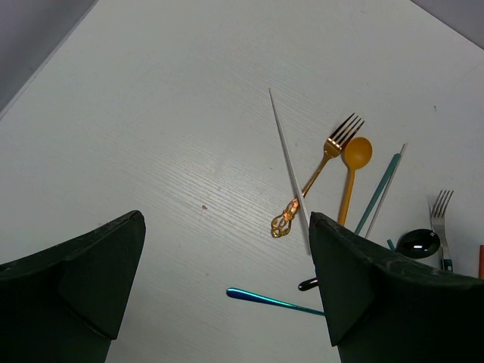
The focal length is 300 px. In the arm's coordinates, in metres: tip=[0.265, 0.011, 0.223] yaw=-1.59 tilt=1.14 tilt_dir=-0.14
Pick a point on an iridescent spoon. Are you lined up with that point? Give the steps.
Iridescent spoon: at (234, 293)
Where the gripper would land if lowered straight down: (185, 240)
Error right in the image: about 0.060 m
Error up in the image: about -0.061 m
Image right, in the arm's axes = (cos(yaw), sin(yaw)) = (cos(-1.59), sin(-1.59)) = (-0.019, -1.000)
Image up, in the arm's axes = (-sin(yaw), cos(yaw)) = (1.000, -0.019)
Move = error right * image right + error up * image up = 0.060 * (-0.019, -1.000) + (-0.061) * (1.000, -0.019) = (-0.062, -0.059) m
New position = tip + move = (0.265, 0.011) + (-0.062, -0.059) = (0.203, -0.048) m
Length of the move = sqrt((-0.062)^2 + (-0.059)^2) = 0.086 m
Lined up (within 0.02 m)? 0.086 >= 0.02, so no
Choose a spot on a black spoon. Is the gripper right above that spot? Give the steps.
Black spoon: at (419, 243)
Where the gripper would land if lowered straight down: (185, 240)
Error right in the image: about 0.309 m
Error up in the image: about -0.001 m
Image right, in the arm's axes = (cos(yaw), sin(yaw)) = (cos(-1.59), sin(-1.59)) = (-0.019, -1.000)
Image up, in the arm's axes = (-sin(yaw), cos(yaw)) = (1.000, -0.019)
Move = error right * image right + error up * image up = 0.309 * (-0.019, -1.000) + (-0.001) * (1.000, -0.019) = (-0.007, -0.309) m
New position = tip + move = (0.265, 0.011) + (-0.007, -0.309) = (0.258, -0.298) m
Length of the move = sqrt((-0.007)^2 + (-0.309)^2) = 0.309 m
Lined up (within 0.02 m)? 0.309 >= 0.02, so no
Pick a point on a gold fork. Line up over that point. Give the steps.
Gold fork: at (342, 136)
Where the gripper would land if lowered straight down: (185, 240)
Error right in the image: about 0.212 m
Error up in the image: about 0.148 m
Image right, in the arm's axes = (cos(yaw), sin(yaw)) = (cos(-1.59), sin(-1.59)) = (-0.019, -1.000)
Image up, in the arm's axes = (-sin(yaw), cos(yaw)) = (1.000, -0.019)
Move = error right * image right + error up * image up = 0.212 * (-0.019, -1.000) + 0.148 * (1.000, -0.019) = (0.144, -0.215) m
New position = tip + move = (0.265, 0.011) + (0.144, -0.215) = (0.409, -0.204) m
Length of the move = sqrt(0.144^2 + (-0.215)^2) = 0.259 m
Lined up before the move (within 0.02 m)? 0.259 >= 0.02, so no
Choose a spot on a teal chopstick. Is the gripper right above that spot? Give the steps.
Teal chopstick: at (394, 162)
Where the gripper would land if lowered straight down: (185, 240)
Error right in the image: about 0.299 m
Error up in the image: about 0.117 m
Image right, in the arm's axes = (cos(yaw), sin(yaw)) = (cos(-1.59), sin(-1.59)) = (-0.019, -1.000)
Image up, in the arm's axes = (-sin(yaw), cos(yaw)) = (1.000, -0.019)
Move = error right * image right + error up * image up = 0.299 * (-0.019, -1.000) + 0.117 * (1.000, -0.019) = (0.111, -0.301) m
New position = tip + move = (0.265, 0.011) + (0.111, -0.301) = (0.376, -0.290) m
Length of the move = sqrt(0.111^2 + (-0.301)^2) = 0.321 m
Lined up (within 0.02 m)? 0.321 >= 0.02, so no
